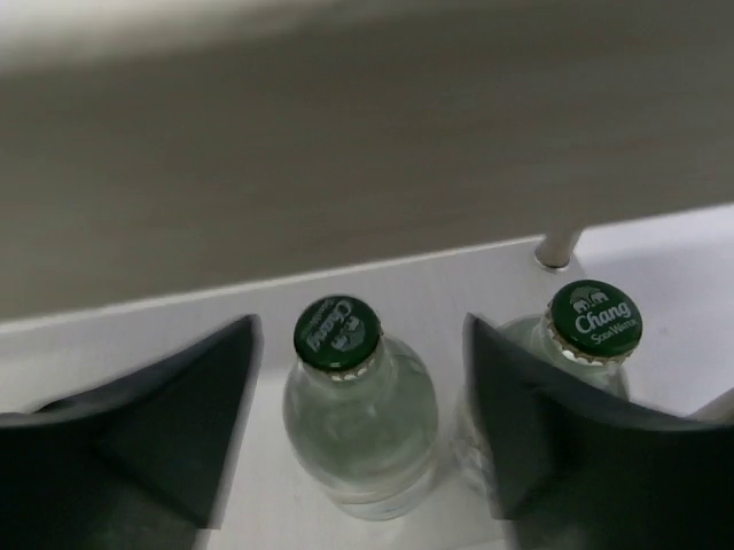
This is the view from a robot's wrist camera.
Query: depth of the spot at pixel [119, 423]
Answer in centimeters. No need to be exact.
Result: about 7 cm
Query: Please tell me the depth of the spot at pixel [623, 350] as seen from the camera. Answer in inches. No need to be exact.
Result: about 5 in
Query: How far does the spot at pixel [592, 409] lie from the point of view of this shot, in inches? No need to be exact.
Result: about 3 in
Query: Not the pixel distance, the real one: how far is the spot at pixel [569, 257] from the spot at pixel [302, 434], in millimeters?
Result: about 254 mm
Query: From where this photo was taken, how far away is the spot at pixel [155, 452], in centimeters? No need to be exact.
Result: about 8 cm
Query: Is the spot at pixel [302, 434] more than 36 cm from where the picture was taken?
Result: nope
